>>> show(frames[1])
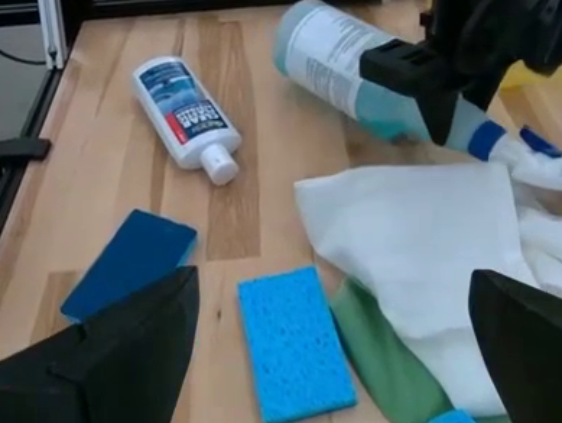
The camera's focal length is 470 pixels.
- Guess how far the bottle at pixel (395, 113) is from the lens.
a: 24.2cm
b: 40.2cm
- b
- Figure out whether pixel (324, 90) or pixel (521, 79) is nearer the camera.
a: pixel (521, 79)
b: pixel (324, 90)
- b
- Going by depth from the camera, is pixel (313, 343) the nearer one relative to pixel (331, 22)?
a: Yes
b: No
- a
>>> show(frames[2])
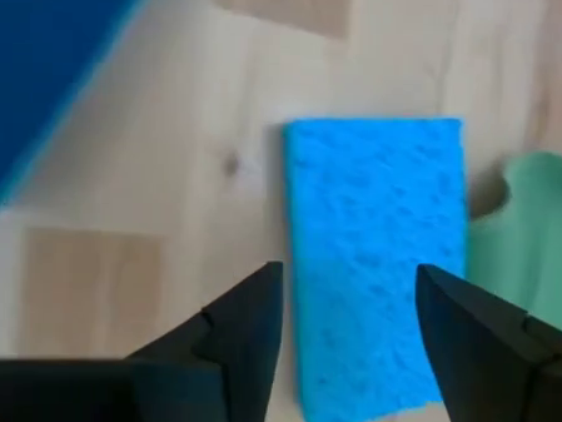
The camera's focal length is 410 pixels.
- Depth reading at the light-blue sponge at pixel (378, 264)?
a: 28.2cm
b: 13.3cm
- b
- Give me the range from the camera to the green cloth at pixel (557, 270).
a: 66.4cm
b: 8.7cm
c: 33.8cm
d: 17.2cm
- d
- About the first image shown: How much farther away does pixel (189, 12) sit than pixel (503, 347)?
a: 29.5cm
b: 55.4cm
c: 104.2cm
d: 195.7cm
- b
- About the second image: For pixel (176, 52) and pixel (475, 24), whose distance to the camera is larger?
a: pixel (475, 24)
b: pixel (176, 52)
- a
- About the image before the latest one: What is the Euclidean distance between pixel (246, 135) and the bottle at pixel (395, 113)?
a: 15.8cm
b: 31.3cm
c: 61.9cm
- a
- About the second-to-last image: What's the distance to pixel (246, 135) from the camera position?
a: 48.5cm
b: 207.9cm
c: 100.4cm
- a
